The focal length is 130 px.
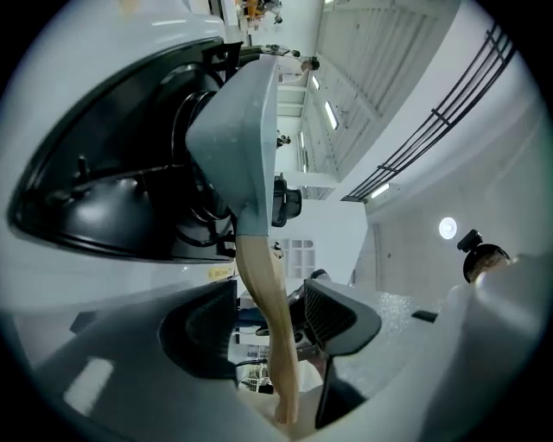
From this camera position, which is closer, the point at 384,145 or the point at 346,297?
the point at 346,297

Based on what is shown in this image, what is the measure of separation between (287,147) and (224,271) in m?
5.185

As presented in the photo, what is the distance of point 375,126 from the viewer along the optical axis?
1.396 meters

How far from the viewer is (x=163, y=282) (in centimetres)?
7.1

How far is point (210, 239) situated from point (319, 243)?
3.206 m

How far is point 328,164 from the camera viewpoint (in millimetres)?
3261

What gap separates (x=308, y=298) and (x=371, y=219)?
18.121ft

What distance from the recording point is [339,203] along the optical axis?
132.72 inches

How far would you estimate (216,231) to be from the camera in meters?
0.126

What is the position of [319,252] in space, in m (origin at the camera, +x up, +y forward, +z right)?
(-0.817, 3.015, 1.045)

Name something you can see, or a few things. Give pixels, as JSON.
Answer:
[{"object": "frying pan handle", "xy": [265, 285]}]

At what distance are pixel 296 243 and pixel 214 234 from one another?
3.006 m

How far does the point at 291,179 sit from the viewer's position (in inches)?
104.12

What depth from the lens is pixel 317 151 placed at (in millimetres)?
3906

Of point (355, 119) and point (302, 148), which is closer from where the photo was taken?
point (355, 119)

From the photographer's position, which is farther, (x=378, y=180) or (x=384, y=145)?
(x=378, y=180)

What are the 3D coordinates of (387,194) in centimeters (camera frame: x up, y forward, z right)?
(77.3, 338.4, 355.2)

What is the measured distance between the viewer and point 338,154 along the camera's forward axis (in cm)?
300.8
